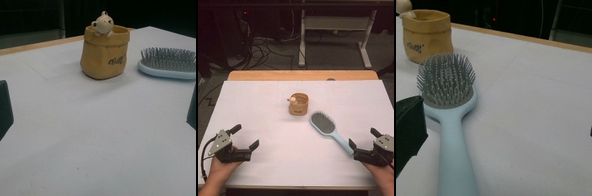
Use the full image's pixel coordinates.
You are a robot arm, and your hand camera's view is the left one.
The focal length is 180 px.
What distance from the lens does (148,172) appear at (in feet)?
0.539

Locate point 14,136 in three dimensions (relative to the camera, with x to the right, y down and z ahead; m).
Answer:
(-0.090, 0.042, 0.186)

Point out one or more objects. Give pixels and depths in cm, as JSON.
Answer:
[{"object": "hairbrush", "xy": [179, 65], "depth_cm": 33.3}, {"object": "pouch", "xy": [105, 51], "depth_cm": 28.0}]

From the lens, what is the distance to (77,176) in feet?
0.508

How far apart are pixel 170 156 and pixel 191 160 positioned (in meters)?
0.021

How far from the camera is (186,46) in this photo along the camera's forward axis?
511 mm

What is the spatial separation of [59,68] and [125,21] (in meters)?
1.415

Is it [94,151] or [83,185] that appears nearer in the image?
[83,185]

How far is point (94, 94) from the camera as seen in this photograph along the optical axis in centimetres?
26.7

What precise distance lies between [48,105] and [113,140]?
100 mm

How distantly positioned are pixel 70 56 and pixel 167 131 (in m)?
0.265

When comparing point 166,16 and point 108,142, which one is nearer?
point 108,142

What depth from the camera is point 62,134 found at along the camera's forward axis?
0.640 feet

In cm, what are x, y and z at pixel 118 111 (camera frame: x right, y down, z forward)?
(2.6, 1.8, 23.8)

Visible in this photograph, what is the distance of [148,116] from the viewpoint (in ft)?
0.768

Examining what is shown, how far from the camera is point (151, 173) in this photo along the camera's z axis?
164mm

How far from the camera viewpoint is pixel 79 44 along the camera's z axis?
18.51 inches

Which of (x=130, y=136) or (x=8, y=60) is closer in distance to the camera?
(x=130, y=136)
